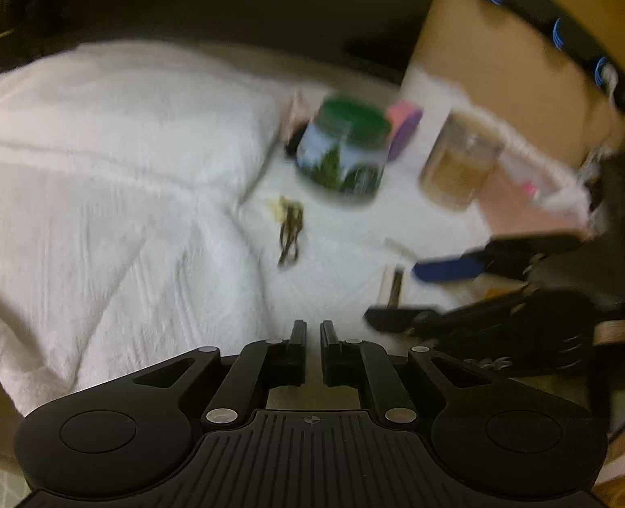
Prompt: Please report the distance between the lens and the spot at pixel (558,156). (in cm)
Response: 46.1 cm

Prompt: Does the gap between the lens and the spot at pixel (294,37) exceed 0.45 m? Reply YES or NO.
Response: NO

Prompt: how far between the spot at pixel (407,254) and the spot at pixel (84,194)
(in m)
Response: 0.283 m

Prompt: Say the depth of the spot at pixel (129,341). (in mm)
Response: 142 mm

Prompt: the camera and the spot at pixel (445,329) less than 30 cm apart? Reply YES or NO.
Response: YES

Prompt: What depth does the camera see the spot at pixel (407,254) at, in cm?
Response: 25.2 cm

